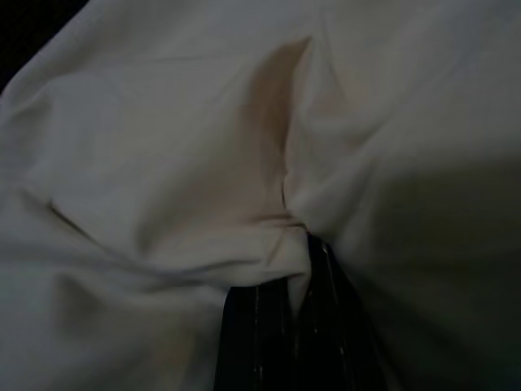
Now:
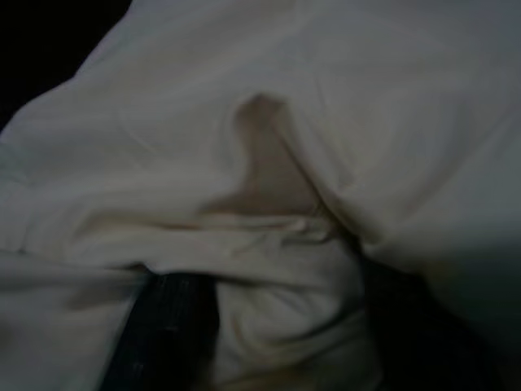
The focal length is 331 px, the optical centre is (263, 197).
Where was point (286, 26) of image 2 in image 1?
out of view
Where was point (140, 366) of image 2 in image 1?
on the gripper
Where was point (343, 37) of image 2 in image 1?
out of view
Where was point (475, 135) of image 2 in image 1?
out of view
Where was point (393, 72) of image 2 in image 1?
out of view
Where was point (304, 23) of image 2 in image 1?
out of view
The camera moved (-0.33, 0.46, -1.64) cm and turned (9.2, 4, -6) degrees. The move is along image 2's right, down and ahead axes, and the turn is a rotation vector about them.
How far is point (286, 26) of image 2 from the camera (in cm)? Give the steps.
Match in image 1: out of view, so can't triangulate
Estimated depth: about 10.3 cm
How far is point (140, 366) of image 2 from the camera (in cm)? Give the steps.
Match in image 1: it moves with the camera, so can't triangulate
Estimated depth: about 5.9 cm
